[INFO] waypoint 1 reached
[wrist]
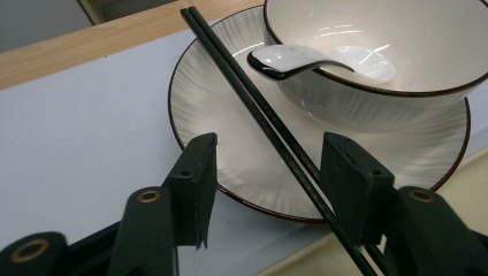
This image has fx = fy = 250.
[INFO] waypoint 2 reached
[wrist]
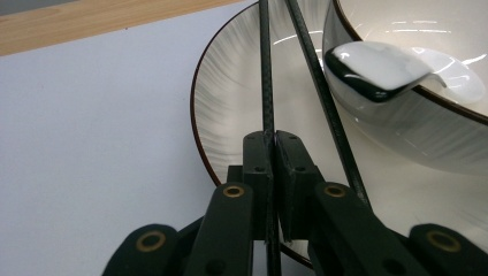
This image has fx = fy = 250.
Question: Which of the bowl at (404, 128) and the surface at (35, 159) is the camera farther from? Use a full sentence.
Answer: Comparing the bowl at (404, 128) with the surface at (35, 159), the object at greater depth is the surface at (35, 159).

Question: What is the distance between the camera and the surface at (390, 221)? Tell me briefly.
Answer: The depth of the surface at (390, 221) is 11.4cm.

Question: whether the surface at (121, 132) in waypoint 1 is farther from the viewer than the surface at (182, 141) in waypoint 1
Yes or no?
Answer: Yes

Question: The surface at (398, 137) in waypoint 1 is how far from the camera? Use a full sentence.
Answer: The surface at (398, 137) in waypoint 1 lies at roughly 15.5cm from the camera.

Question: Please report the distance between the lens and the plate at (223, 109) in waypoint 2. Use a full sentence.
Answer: The z-distance from the camera to the plate at (223, 109) in waypoint 2 is 13.9cm.

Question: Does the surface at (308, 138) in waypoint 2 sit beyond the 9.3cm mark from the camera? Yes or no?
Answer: Yes

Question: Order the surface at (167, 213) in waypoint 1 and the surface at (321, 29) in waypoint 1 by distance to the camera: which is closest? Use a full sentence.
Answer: Of the surface at (167, 213) in waypoint 1 and the surface at (321, 29) in waypoint 1, the camera is closer to the surface at (167, 213) in waypoint 1.

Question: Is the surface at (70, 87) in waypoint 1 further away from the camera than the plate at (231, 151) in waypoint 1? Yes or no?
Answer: Yes

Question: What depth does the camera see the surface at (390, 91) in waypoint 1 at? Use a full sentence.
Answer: The range from the camera to the surface at (390, 91) in waypoint 1 is 9.8cm.

